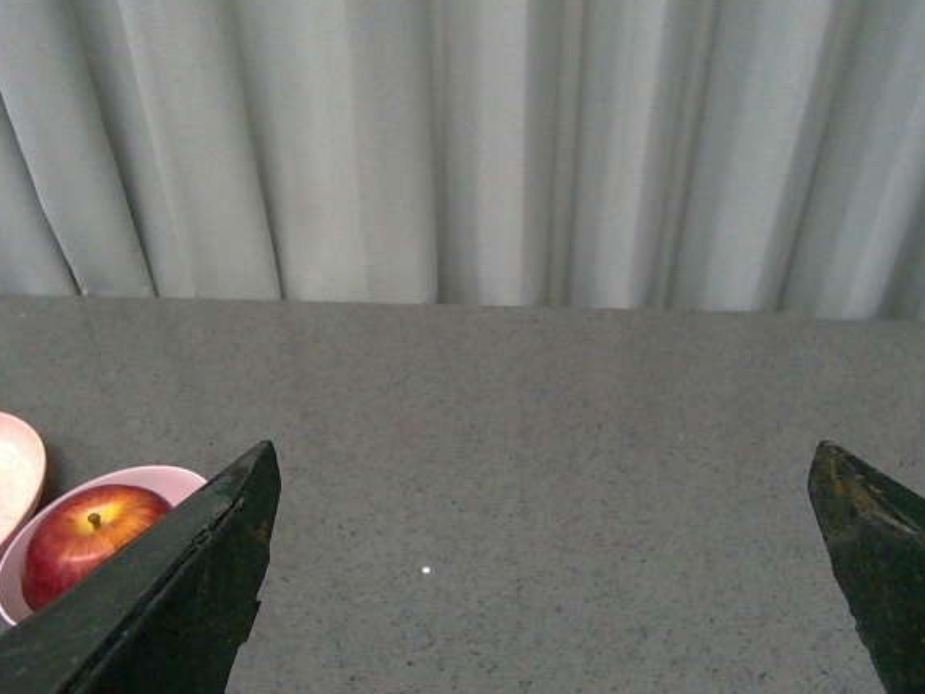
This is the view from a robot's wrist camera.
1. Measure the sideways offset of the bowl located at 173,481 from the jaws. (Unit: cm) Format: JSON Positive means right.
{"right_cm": -21.1}
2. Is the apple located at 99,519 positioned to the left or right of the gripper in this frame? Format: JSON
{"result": "left"}
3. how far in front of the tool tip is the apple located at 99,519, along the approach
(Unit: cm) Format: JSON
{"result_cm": 18.3}
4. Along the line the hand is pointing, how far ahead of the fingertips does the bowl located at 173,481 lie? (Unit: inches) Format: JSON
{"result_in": 9.3}
